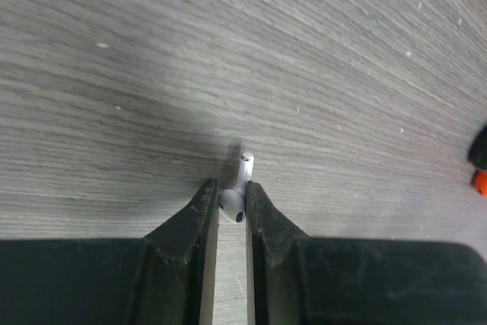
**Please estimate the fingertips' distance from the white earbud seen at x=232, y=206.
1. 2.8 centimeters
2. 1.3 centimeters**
2

